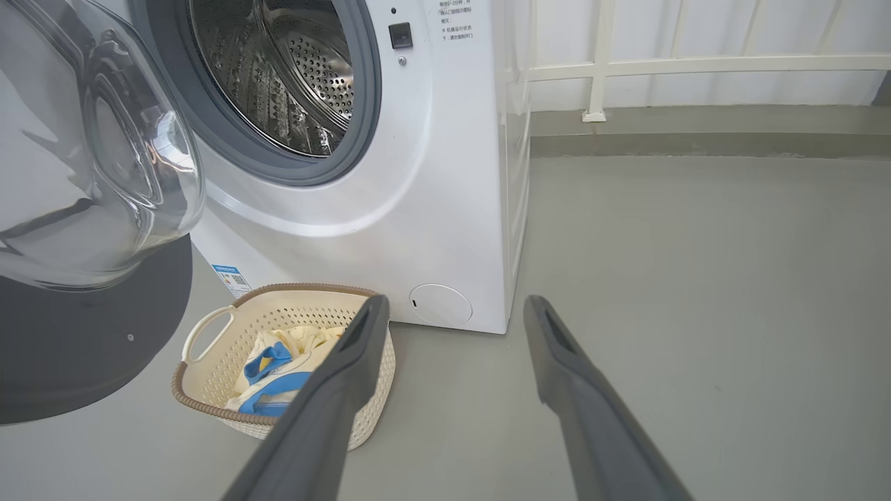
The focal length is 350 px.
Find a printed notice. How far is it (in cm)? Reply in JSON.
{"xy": [450, 18], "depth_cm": 29.9}
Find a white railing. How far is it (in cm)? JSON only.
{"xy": [818, 61], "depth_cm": 81.9}
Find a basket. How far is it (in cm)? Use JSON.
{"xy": [286, 305], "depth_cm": 58.2}
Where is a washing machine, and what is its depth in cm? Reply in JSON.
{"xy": [363, 129], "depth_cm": 40.6}
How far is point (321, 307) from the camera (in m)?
0.572
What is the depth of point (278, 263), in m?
0.594
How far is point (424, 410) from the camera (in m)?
0.500
